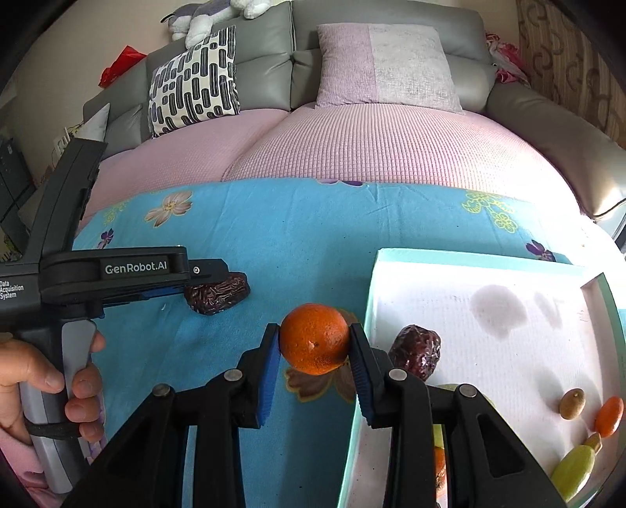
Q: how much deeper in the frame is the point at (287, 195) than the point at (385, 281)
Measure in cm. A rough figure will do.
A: 9
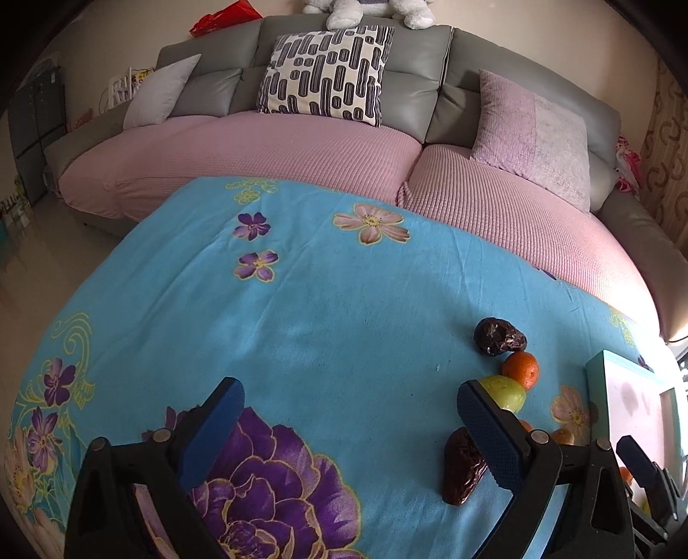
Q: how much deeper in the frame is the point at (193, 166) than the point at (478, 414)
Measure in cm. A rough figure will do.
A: 34
